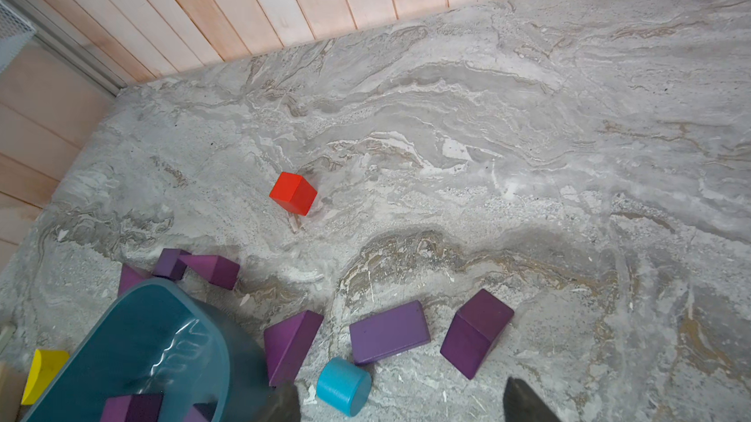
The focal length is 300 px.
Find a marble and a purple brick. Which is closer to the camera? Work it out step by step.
Marble: at (580, 148), depth ≈ 26.1 cm
Purple brick: at (391, 332), depth ≈ 23.1 cm
Comparison: 23.1 < 26.1
Closer to the camera: purple brick
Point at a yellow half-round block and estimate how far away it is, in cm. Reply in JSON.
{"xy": [50, 359], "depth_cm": 32.7}
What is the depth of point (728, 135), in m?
0.23
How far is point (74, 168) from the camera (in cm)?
54.0
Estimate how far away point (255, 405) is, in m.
0.21
